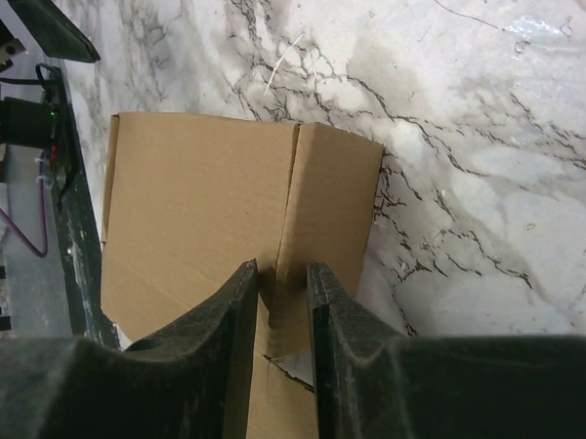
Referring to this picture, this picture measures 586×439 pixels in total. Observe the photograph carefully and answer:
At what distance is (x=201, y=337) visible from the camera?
77 mm

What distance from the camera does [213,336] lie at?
79 mm

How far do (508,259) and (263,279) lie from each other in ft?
0.295

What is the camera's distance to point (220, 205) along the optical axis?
0.170m

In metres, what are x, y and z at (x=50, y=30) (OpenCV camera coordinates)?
(-0.164, -0.128, 0.261)

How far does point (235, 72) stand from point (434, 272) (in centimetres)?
18.3

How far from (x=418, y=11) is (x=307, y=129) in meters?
0.080

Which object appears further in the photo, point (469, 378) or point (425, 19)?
point (425, 19)

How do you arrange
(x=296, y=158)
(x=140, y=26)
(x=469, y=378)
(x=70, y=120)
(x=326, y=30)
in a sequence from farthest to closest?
(x=70, y=120) > (x=140, y=26) > (x=326, y=30) > (x=296, y=158) > (x=469, y=378)

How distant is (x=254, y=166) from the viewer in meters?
0.153

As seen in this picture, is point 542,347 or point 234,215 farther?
point 234,215

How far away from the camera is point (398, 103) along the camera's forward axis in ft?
0.553

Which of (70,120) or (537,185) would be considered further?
(70,120)

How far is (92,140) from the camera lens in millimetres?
457

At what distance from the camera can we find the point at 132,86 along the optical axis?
1.241 feet

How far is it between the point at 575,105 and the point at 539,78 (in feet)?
0.051

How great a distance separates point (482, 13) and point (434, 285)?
107 mm

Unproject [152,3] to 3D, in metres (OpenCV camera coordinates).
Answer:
(-0.128, -0.198, 0.351)

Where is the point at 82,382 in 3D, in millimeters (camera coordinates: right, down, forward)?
(-18, 14, 33)

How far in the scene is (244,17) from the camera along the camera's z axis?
0.823ft

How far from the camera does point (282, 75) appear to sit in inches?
8.77

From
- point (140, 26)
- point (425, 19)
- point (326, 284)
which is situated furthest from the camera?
point (140, 26)

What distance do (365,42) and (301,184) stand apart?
90 mm
